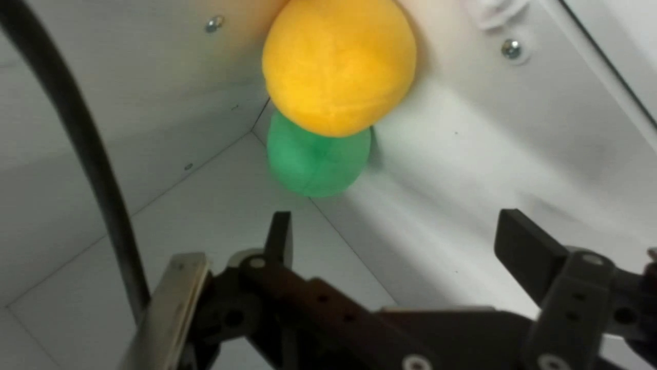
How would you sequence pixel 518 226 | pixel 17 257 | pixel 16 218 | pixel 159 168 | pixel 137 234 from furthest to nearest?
pixel 137 234 → pixel 159 168 → pixel 17 257 → pixel 16 218 → pixel 518 226

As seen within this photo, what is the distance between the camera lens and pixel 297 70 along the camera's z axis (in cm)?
14.9

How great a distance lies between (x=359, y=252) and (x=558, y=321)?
28.7 cm

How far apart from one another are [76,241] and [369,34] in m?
0.231

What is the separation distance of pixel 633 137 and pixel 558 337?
102 mm

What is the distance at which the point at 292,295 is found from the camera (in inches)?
3.73

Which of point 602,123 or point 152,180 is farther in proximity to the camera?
point 152,180

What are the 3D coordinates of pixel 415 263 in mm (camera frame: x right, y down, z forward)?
(70, 63, 300)

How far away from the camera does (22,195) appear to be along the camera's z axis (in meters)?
0.149

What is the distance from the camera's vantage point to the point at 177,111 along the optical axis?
0.610 ft

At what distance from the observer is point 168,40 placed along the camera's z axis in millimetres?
127

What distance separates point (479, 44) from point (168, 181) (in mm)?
235

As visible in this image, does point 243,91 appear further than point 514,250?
Yes

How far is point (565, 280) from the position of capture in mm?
96

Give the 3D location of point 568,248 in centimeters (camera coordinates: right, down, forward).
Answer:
(7.8, 2.1, 12.2)

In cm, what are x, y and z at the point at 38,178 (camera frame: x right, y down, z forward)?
(-11.1, -0.3, 14.5)

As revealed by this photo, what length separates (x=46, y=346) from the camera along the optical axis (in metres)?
0.266

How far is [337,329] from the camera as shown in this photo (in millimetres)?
81

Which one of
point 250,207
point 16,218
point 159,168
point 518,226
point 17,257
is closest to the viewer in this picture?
point 518,226

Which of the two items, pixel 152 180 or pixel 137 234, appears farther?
pixel 137 234

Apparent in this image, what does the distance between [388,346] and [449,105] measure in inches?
5.40

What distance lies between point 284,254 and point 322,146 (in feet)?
0.278

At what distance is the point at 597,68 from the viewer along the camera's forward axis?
133 mm
